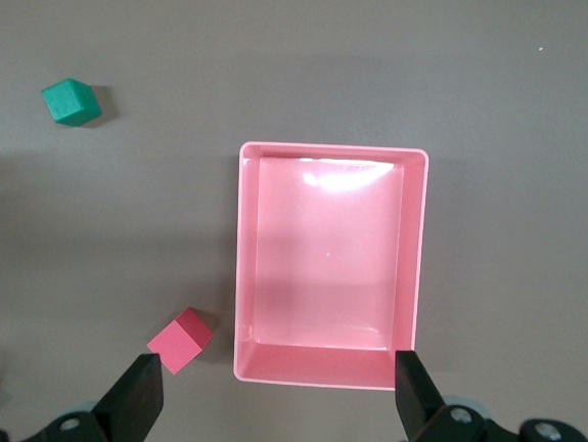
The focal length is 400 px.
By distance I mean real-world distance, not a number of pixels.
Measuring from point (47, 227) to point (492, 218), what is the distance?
2.279 ft

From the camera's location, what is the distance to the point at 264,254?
61.7 centimetres

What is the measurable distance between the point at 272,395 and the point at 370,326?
19.5 cm

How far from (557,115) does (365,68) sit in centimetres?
28.9

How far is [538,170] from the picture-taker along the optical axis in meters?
0.570

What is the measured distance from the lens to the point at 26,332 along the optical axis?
0.663 metres

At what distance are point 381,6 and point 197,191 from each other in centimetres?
38.6

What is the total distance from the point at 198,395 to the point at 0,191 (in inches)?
17.97

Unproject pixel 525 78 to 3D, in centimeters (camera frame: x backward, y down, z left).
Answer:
(-55.7, -20.7, -33.6)

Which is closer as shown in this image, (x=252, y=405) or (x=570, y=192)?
(x=570, y=192)

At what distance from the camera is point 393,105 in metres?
0.577

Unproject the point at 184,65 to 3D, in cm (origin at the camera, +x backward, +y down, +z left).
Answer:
(-59.3, -23.3, 16.4)

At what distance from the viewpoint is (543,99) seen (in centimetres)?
55.9

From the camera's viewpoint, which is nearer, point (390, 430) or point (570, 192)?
point (570, 192)

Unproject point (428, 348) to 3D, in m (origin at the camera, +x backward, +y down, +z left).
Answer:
(-0.614, 0.199, -0.211)

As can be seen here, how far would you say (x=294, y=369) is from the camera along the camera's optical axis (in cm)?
56.2

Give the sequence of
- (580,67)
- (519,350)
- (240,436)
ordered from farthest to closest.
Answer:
(240,436)
(519,350)
(580,67)

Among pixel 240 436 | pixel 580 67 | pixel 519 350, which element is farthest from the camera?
pixel 240 436

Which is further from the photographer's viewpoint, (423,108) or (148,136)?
(148,136)

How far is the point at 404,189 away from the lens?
1.901 feet

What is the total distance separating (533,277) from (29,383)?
0.832 metres

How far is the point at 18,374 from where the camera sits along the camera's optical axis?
2.207 ft

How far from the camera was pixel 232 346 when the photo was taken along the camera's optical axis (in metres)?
0.639
